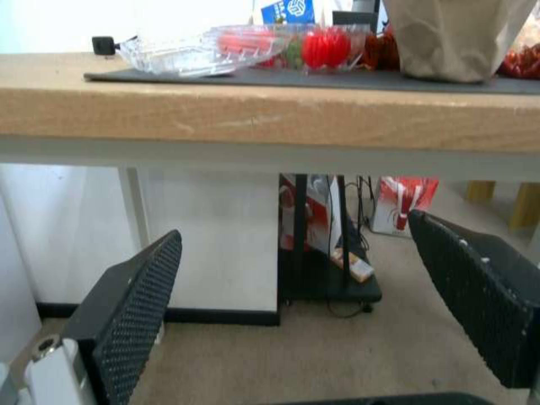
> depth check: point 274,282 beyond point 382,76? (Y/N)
Y.
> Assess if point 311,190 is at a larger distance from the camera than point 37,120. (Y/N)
Y.
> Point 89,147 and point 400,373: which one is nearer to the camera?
Point 89,147.
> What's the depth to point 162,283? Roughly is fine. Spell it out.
Four inches.
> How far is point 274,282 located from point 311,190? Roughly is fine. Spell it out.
Twelve inches.
